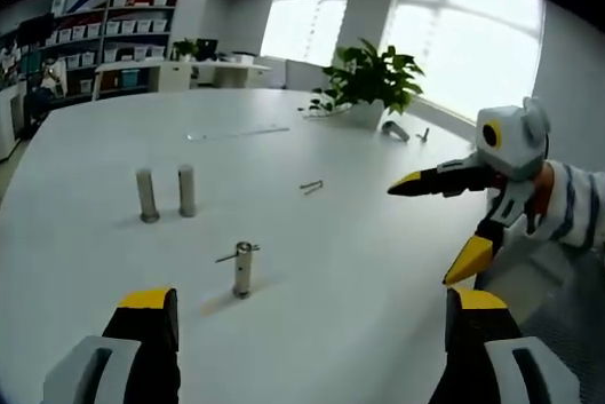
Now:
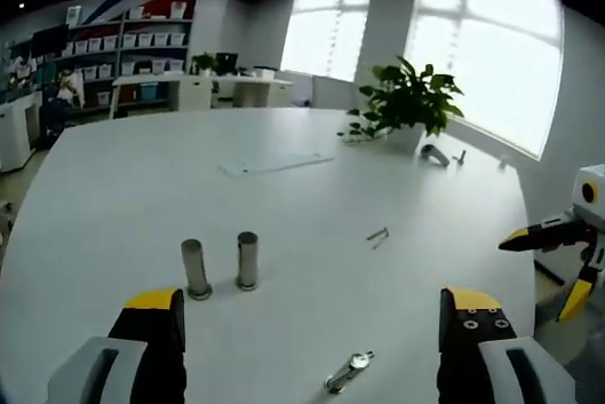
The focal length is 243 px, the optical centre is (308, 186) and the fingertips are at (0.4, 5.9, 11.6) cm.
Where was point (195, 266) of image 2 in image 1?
[146, 194]
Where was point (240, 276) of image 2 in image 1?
[182, 205]
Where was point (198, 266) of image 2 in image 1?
[148, 193]
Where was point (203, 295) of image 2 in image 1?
[151, 218]
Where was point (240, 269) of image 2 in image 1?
[181, 199]
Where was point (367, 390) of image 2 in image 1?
[271, 293]
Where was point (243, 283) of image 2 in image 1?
[184, 211]
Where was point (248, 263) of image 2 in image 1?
[187, 191]
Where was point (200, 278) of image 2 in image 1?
[150, 205]
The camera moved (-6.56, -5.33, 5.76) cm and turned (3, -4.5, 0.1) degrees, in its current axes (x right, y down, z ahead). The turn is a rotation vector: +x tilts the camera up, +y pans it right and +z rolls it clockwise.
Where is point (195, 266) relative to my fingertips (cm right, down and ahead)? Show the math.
Match in image 1: (146, 194)
Lens distortion: too large to triangulate
Depth by eye ≈ 18.9 cm
Right of the camera ≈ -9.9 cm
Down from the camera ≈ 7.0 cm
From the fingertips = (right, down, depth) − fingertips = (-9.9, 7.0, 18.9) − (0.4, 5.9, 11.6) = (-10.3, 1.1, 7.3) cm
Would the fingertips close on that exact spot? no
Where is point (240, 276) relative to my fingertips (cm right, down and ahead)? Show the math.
Match in image 1: (182, 205)
Lens distortion: too large to triangulate
Depth by eye ≈ 22.5 cm
Right of the camera ≈ -6.7 cm
Down from the camera ≈ 9.0 cm
From the fingertips = (right, down, depth) − fingertips = (-6.7, 9.0, 22.5) − (0.4, 5.9, 11.6) = (-7.1, 3.1, 10.9) cm
Would the fingertips close on that exact spot? no
